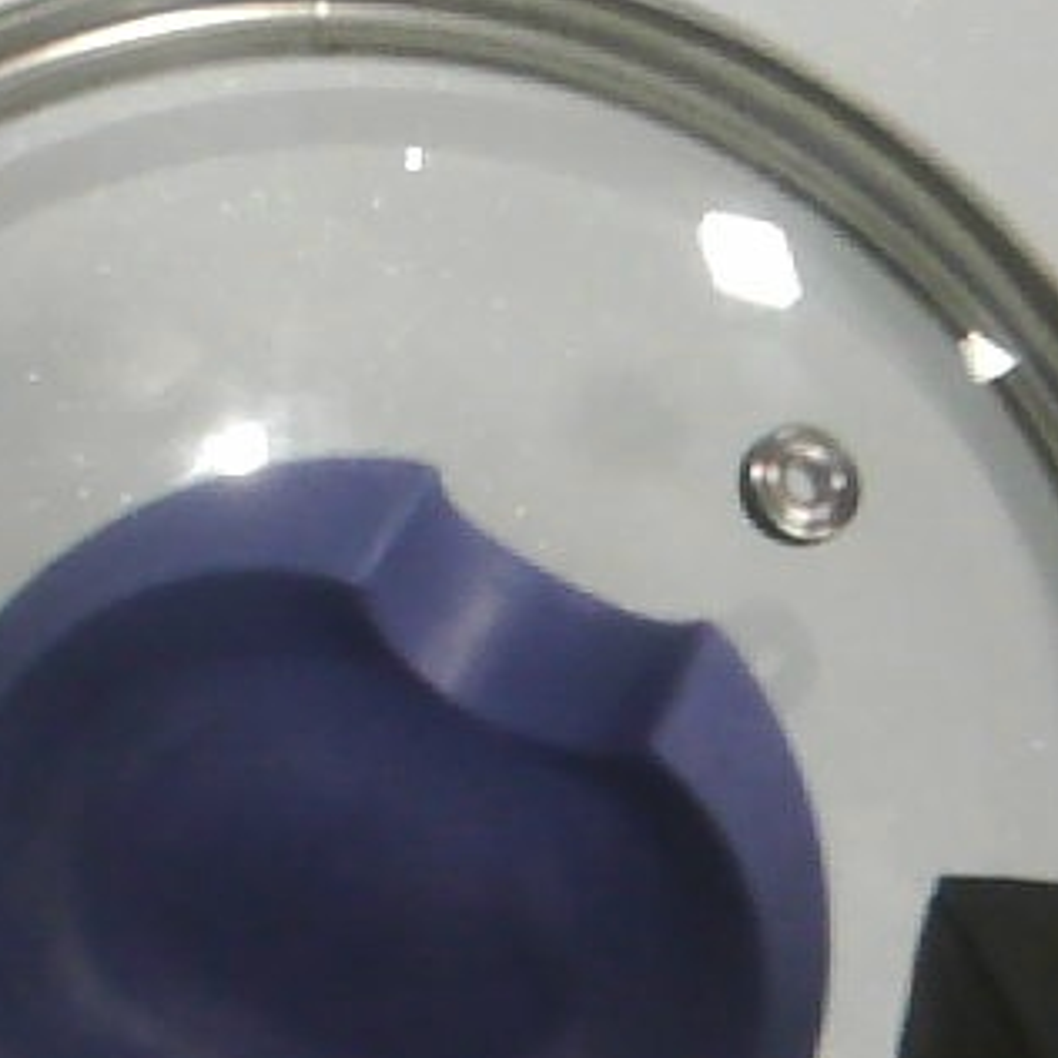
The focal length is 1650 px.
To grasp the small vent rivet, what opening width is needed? 11 millimeters
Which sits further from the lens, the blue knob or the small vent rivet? The small vent rivet
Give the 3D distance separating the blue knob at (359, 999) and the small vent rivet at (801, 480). 75 millimeters
